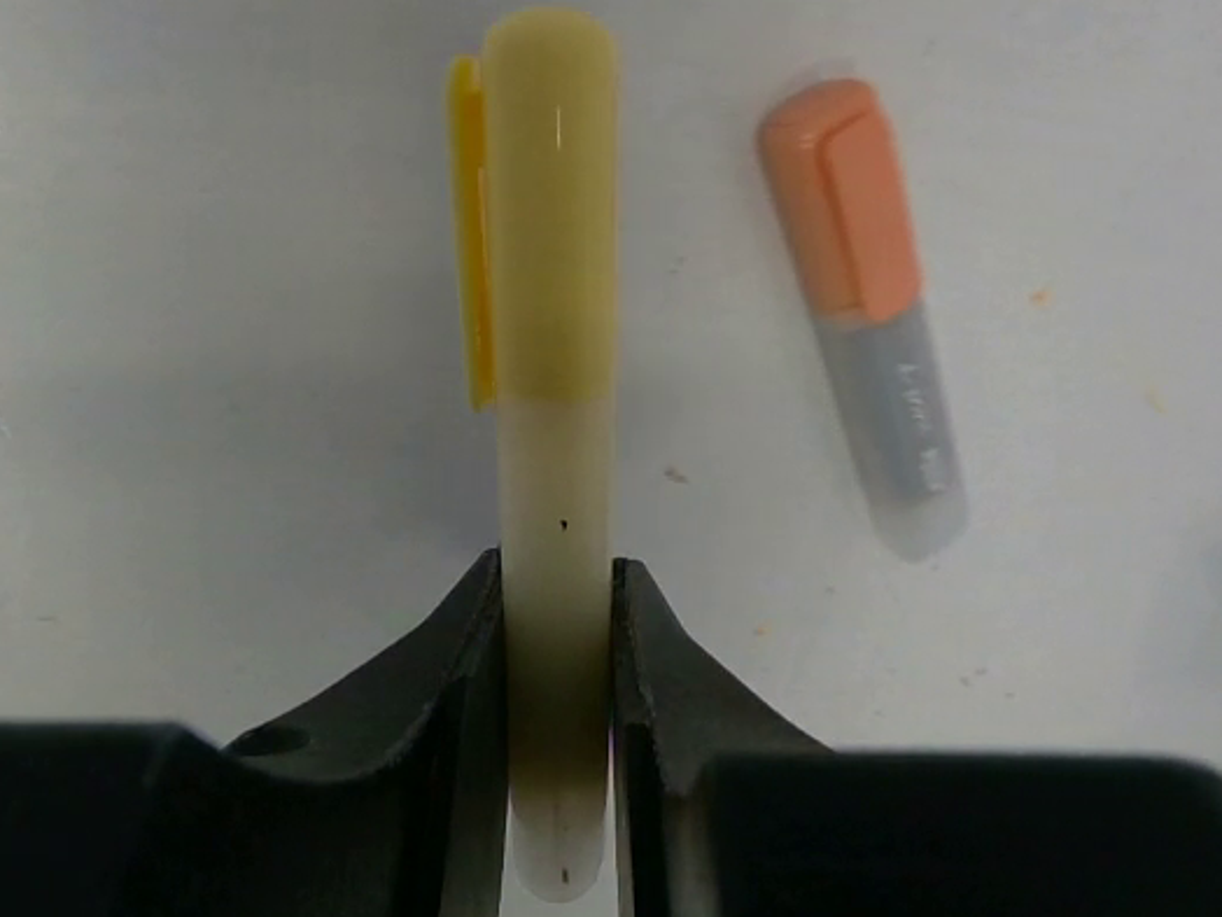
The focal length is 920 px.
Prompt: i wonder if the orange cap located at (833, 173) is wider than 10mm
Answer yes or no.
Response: yes

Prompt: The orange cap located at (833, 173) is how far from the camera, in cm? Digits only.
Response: 17

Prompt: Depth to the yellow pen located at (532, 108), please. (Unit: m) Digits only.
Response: 0.09

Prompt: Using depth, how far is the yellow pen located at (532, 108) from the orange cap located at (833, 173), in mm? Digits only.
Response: 94

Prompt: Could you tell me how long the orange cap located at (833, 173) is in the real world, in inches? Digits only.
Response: 2

